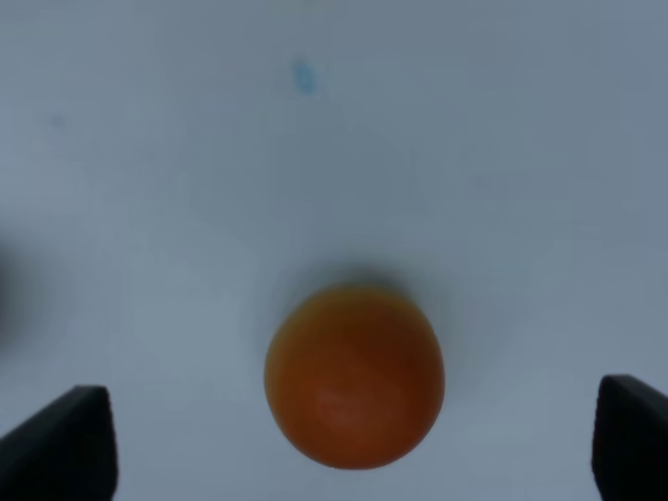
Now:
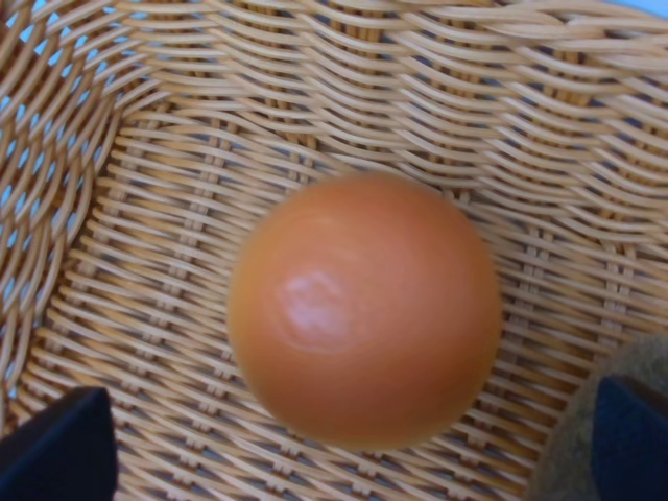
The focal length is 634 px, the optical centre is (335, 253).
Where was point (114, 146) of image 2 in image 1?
out of view
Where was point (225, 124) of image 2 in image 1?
out of view
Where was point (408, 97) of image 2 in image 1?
out of view
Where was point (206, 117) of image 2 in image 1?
out of view
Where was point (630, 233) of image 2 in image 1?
out of view
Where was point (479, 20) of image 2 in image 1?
out of view
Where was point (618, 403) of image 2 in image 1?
on the gripper
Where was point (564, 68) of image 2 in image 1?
out of view
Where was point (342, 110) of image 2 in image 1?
out of view
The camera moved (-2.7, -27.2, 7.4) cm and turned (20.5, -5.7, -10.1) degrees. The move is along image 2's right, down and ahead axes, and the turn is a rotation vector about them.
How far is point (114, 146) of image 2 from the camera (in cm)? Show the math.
Same point in image 1: out of view, so can't triangulate
Estimated depth ~ 19.7 cm
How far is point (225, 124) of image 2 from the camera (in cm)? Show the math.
Same point in image 1: out of view, so can't triangulate
Estimated depth ~ 19.8 cm
